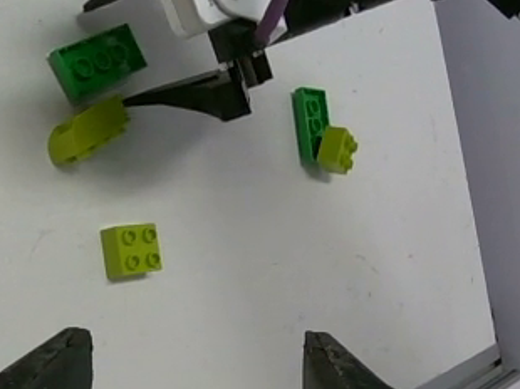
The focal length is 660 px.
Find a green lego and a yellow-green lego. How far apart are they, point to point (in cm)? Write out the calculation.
Green lego: at (91, 64), depth ≈ 42.3 cm
Yellow-green lego: at (133, 248), depth ≈ 42.3 cm
Offset across the image ≈ 12.2 cm
Depth offset = 42.3 - 42.3 = 0.0 cm
Distance = √(offset across the image² + depth offset²) = √(12.2² + 0.0²) = 12.2 cm
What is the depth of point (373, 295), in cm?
62.1
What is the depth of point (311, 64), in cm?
59.2
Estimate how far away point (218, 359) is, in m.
0.49
